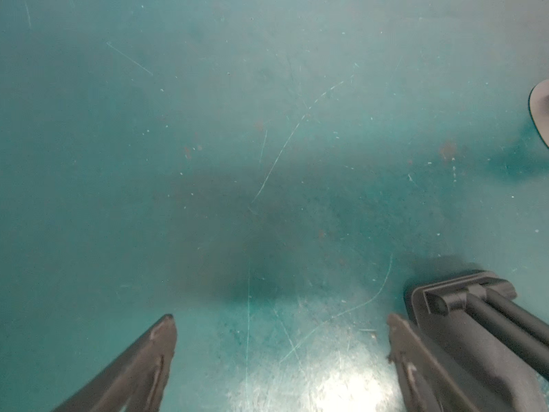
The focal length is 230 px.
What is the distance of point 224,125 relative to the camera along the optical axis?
7.62 inches

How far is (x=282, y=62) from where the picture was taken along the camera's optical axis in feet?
0.674

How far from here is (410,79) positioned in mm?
204

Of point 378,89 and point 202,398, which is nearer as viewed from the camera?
point 202,398

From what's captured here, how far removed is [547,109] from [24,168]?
0.444m

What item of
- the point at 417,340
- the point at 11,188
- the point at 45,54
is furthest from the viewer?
the point at 45,54

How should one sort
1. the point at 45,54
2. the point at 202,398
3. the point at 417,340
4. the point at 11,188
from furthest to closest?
1. the point at 45,54
2. the point at 11,188
3. the point at 202,398
4. the point at 417,340

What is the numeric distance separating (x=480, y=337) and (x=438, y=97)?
0.596 feet

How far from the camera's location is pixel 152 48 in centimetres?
20.7

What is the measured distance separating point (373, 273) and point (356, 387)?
7.1 centimetres

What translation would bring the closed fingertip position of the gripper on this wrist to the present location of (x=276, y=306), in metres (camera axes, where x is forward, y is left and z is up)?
(0.072, 0.001, -0.019)

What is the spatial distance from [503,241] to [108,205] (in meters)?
0.307

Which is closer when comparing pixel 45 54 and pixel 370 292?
pixel 370 292

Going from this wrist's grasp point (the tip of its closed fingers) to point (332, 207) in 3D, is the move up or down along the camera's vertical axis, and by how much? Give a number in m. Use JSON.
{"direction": "up", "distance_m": 0.047}

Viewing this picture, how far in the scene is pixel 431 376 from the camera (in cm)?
6.9

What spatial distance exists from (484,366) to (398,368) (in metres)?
0.124

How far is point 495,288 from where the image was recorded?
0.475 feet

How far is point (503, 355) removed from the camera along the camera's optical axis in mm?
157

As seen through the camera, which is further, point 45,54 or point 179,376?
point 45,54

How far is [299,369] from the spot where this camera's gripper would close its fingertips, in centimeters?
8.6

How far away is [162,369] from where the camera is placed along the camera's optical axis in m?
0.090

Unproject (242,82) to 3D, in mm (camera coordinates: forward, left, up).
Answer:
(201, 28, 101)

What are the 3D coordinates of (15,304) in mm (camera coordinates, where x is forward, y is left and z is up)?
(166, 177, -63)

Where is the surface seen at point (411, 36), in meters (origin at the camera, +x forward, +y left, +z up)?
(0.213, -0.132, 0.152)

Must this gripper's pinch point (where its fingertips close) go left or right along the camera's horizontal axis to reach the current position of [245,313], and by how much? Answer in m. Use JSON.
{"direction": "left", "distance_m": 0.023}

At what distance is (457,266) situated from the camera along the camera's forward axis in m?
0.173

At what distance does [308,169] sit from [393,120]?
0.087m
